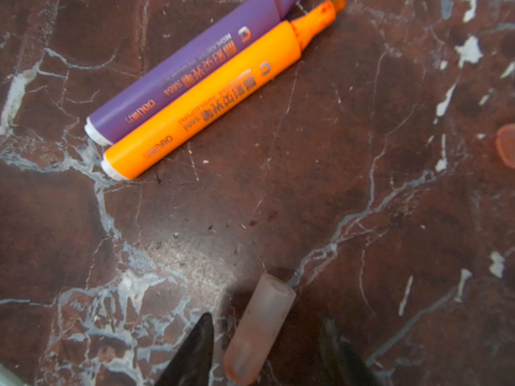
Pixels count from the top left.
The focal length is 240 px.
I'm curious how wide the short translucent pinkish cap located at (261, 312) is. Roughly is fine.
16 mm.
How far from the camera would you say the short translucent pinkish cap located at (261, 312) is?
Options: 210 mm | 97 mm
97 mm
